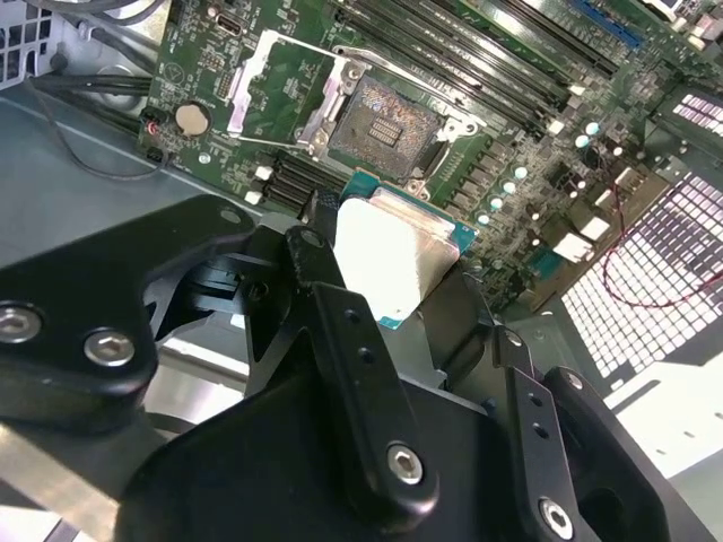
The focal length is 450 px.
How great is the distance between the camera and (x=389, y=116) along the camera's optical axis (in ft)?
0.92

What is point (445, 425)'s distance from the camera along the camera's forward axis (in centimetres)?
8.3

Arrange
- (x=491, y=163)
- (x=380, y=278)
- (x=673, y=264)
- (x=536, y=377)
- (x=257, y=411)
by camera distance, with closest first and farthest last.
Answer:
(x=257, y=411) < (x=536, y=377) < (x=380, y=278) < (x=673, y=264) < (x=491, y=163)

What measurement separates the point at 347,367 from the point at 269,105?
0.815ft

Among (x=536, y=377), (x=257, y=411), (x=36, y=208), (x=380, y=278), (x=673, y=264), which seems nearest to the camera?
(x=257, y=411)

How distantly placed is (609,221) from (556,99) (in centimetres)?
9.0

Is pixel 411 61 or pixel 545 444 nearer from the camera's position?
pixel 545 444

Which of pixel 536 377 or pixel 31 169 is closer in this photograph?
pixel 536 377

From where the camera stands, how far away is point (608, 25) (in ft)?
0.80

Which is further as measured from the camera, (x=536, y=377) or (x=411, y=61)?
(x=411, y=61)

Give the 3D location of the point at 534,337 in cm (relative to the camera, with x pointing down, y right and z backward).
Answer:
(4.6, 11.7, -29.9)

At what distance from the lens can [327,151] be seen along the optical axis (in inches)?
11.71

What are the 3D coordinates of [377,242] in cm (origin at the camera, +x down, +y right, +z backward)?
(-0.8, 0.6, -14.1)

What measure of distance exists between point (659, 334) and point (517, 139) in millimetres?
143

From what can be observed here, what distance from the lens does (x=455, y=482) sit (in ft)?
0.24

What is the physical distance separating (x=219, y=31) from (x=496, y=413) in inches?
10.28

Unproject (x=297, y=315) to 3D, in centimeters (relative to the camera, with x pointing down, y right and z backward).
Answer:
(0.9, -1.2, -9.1)

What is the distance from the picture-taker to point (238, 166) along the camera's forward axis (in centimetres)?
30.7

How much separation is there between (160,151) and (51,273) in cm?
26.1

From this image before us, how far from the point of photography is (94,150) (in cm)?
28.3

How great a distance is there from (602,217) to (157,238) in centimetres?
29.2

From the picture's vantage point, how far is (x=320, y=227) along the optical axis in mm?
122

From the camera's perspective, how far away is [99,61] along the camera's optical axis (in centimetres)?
28.5
